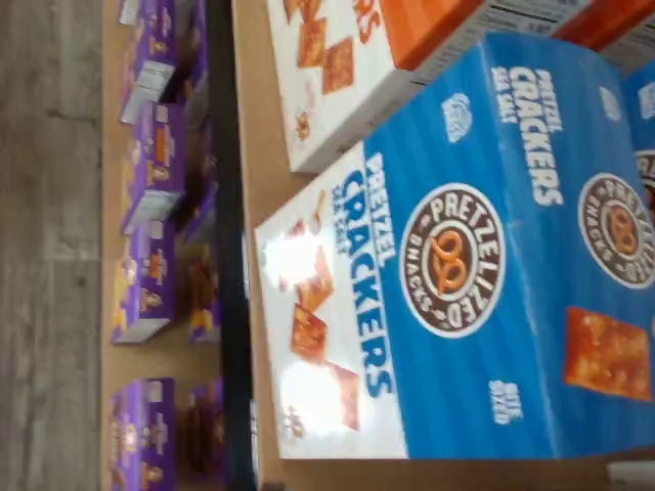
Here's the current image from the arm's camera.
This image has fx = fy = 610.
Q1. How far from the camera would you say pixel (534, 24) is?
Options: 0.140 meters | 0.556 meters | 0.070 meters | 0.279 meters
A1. 0.279 meters

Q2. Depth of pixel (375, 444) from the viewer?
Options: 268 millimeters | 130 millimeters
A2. 268 millimeters

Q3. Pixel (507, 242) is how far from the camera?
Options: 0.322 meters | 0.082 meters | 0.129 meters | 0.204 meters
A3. 0.204 meters

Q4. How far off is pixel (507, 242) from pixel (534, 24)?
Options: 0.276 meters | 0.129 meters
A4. 0.129 meters

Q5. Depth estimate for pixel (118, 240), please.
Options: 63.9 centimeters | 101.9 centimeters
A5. 101.9 centimeters

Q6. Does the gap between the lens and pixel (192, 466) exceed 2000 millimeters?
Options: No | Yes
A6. No

